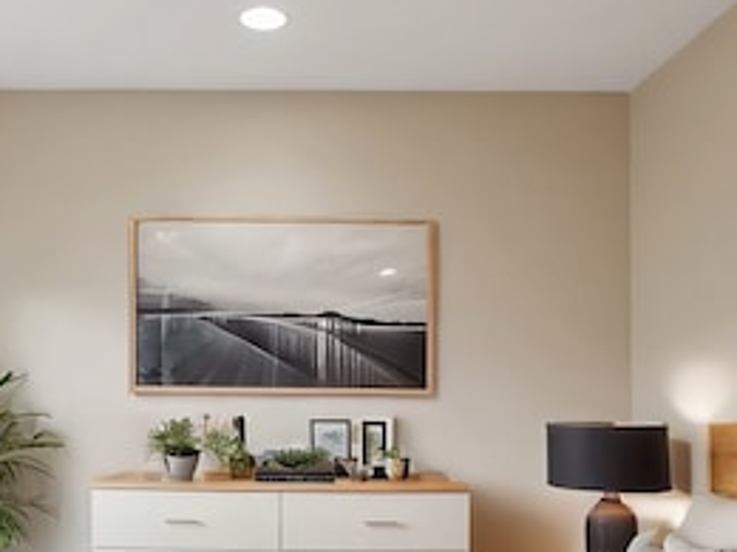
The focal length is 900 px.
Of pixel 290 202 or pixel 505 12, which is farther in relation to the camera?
pixel 290 202

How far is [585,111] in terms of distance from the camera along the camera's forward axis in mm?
4492

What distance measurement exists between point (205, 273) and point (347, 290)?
0.67 metres

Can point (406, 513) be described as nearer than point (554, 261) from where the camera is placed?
Yes

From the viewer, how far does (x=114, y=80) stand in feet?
13.5

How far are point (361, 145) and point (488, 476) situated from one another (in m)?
1.67

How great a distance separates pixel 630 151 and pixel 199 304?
7.08ft

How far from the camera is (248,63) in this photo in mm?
3947

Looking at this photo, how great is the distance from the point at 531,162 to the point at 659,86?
2.04 ft

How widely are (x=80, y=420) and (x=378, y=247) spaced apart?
63.7 inches

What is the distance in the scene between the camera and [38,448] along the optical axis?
4.00 m

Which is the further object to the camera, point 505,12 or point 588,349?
point 588,349

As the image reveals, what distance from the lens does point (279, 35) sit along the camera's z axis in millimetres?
3649

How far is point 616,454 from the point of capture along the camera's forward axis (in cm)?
342

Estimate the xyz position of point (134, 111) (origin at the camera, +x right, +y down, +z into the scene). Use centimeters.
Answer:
(-111, -76, 427)

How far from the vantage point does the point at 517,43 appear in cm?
383

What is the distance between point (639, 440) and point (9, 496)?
9.02 ft

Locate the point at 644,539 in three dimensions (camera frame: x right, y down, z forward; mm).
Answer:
(871, 846, 2876)

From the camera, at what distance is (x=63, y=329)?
4118mm

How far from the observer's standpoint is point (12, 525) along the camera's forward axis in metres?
3.63

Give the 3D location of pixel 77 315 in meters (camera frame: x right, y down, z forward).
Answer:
(-1.38, 0.19, 4.13)
